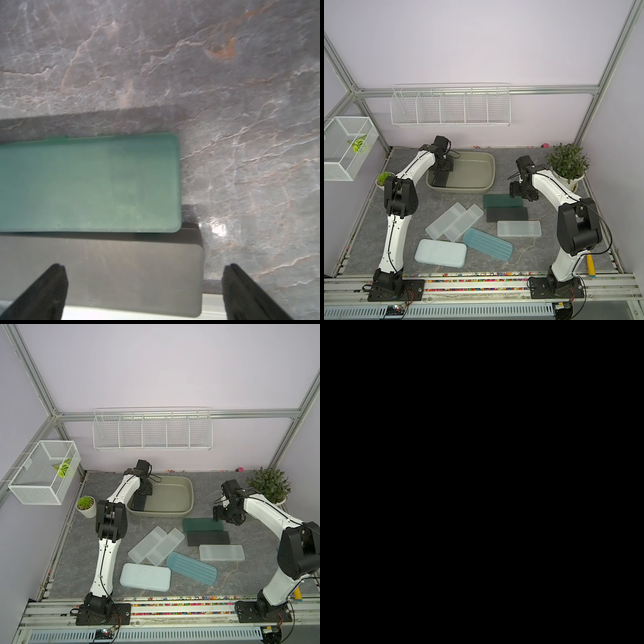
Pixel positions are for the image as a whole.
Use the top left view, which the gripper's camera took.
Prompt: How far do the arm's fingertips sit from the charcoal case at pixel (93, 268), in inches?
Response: approximately 3.3 inches

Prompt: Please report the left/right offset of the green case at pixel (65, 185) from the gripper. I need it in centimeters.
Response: 5.7 centimeters to the left

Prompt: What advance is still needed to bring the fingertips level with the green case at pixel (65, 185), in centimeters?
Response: approximately 6.3 centimeters

